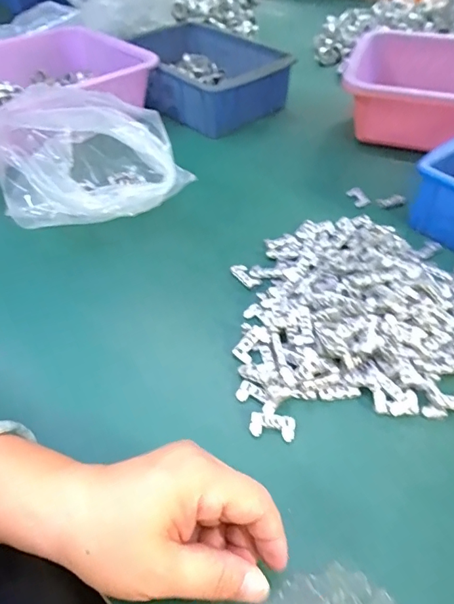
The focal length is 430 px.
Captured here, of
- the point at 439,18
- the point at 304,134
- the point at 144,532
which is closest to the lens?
the point at 144,532

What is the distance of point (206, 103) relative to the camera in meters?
0.572

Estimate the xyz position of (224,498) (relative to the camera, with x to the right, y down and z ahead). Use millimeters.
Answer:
(-1, 94, 206)

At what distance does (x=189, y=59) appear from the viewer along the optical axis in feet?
2.339

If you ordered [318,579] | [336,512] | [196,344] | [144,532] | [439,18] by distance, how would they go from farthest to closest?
[439,18], [196,344], [336,512], [318,579], [144,532]

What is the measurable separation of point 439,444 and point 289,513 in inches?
4.61

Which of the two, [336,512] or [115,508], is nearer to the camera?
[115,508]

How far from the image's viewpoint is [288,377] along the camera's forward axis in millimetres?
322

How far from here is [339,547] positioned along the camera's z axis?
0.257 meters

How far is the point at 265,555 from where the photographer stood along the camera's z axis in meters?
0.219

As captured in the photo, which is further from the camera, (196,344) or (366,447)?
(196,344)

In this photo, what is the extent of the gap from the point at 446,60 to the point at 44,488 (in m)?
0.795

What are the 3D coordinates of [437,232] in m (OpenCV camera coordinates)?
(0.212, -0.070, 0.432)

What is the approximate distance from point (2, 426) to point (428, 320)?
0.310m

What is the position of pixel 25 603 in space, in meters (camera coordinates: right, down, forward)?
(-0.103, 0.154, 0.219)

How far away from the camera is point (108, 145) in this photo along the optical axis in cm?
49.3

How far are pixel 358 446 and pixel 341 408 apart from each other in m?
0.029

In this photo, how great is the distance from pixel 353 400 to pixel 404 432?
0.131ft

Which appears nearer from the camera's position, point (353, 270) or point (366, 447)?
point (366, 447)

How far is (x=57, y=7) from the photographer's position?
2.265 ft

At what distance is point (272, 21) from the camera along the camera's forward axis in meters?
0.986

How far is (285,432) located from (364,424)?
58 mm

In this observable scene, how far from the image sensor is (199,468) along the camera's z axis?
0.208 metres
